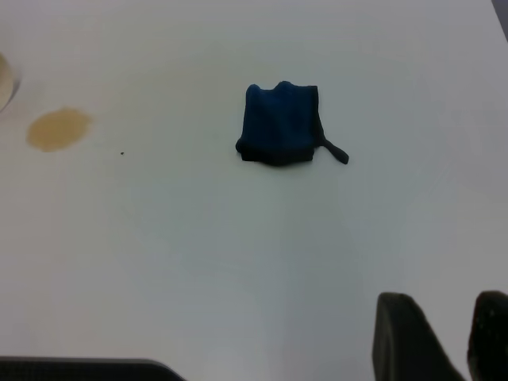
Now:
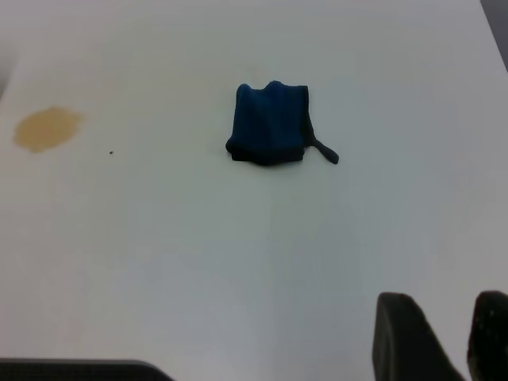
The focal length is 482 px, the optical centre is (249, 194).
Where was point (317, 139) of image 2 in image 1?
[327, 139]
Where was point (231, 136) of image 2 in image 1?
[241, 136]
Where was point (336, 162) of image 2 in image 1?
[346, 162]
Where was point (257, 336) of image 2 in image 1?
[267, 335]
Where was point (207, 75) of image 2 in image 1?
[217, 75]
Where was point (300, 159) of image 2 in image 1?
[310, 159]
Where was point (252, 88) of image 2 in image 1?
[261, 88]
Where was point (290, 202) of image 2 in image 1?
[300, 202]
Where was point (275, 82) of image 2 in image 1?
[284, 82]
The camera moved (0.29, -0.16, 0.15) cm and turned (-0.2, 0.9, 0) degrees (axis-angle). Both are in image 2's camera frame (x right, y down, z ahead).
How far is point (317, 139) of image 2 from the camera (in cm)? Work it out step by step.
Match in image 1: (327, 139)
Lens distortion: small
With the camera's turn undone = (327, 139) rotated by (0.2, -0.9, 0) degrees = (319, 137)
Parallax in x = 319 − 317 = 2 px, too small to triangulate
Depth by eye ≈ 59.7 cm
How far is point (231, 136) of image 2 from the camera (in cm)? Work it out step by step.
Match in image 1: (241, 136)
Lens distortion: small
With the camera's turn undone = (241, 136) rotated by (0.2, -0.9, 0) degrees = (233, 134)
Parallax in x = 233 − 231 = 2 px, too small to triangulate
Depth by eye ≈ 60.1 cm
